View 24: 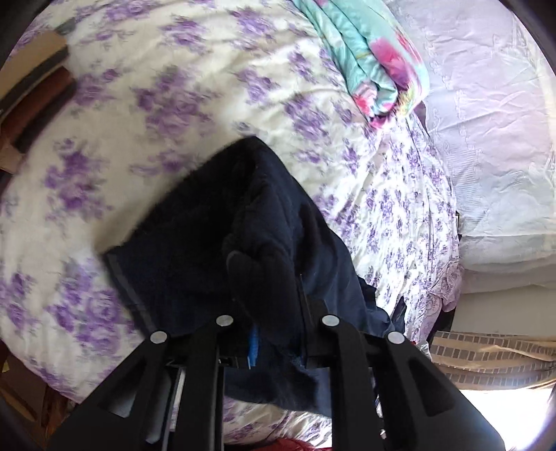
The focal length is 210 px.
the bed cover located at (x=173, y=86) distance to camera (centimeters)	13.0
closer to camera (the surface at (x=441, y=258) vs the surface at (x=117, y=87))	surface at (x=117, y=87)
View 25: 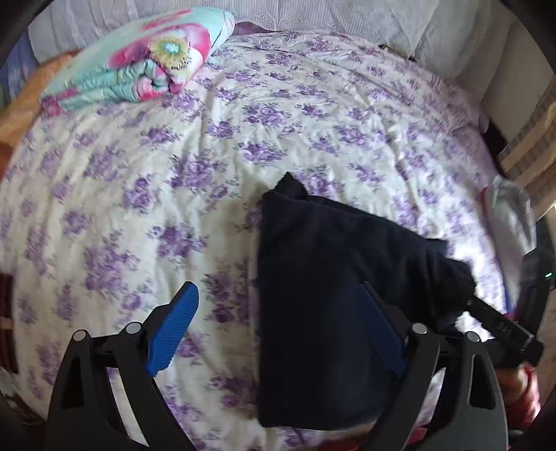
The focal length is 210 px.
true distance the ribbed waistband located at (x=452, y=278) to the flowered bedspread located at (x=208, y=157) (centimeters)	33.4
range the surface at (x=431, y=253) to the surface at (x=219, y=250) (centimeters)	23.2
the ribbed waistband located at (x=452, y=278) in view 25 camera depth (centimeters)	17.9
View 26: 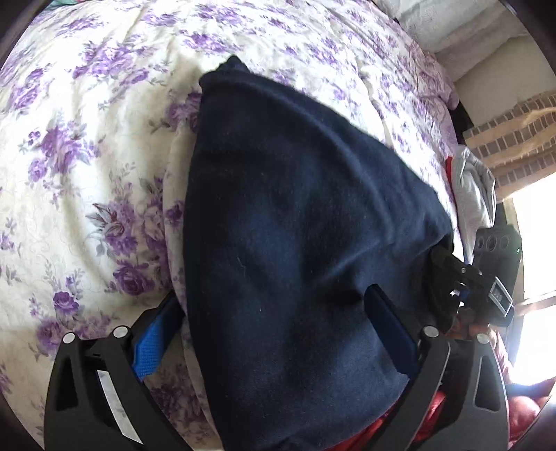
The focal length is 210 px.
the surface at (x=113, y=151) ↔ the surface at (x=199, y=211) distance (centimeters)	6.4
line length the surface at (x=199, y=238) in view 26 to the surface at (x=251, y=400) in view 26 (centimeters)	7.3
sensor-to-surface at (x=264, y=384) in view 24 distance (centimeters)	16.5
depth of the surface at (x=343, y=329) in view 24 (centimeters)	7.1
